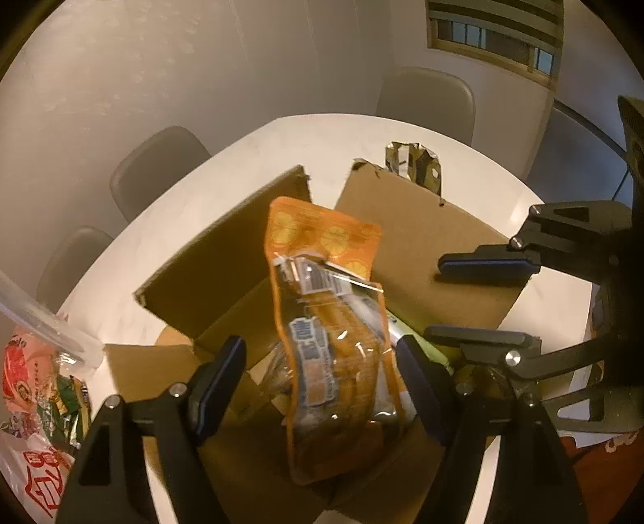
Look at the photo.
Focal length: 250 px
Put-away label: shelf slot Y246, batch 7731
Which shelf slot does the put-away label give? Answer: Shelf slot Y246
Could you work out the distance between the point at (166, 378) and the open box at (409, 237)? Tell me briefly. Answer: Around 18.2 centimeters, point to point.
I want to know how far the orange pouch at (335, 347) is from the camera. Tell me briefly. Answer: Maybe 14.2 centimeters.
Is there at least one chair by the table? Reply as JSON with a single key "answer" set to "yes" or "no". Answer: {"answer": "yes"}
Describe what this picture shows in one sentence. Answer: Black gripper fingers surround an open cardboard box with an orange and clear plastic package in it, on a round white table with grey chairs around it.
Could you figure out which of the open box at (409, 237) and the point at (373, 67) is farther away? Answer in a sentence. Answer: That's the point at (373, 67).
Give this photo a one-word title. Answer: Unpacking
